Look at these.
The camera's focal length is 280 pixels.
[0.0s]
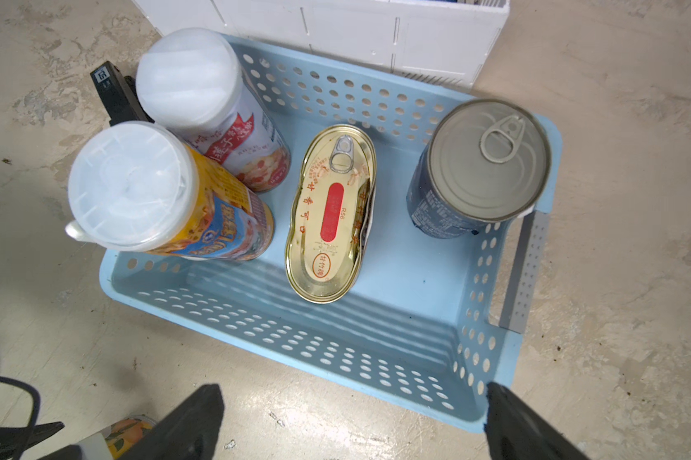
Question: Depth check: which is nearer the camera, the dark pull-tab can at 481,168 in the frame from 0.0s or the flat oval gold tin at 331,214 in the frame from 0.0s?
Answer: The dark pull-tab can

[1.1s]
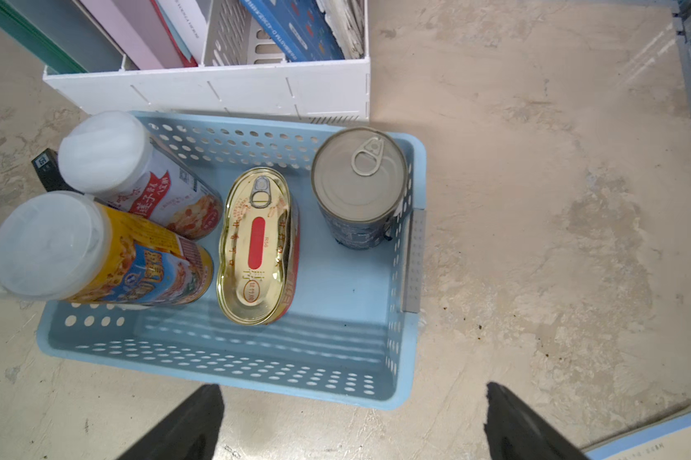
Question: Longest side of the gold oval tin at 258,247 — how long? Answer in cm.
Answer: Around 15 centimetres

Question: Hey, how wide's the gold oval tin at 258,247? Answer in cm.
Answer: Around 8 centimetres

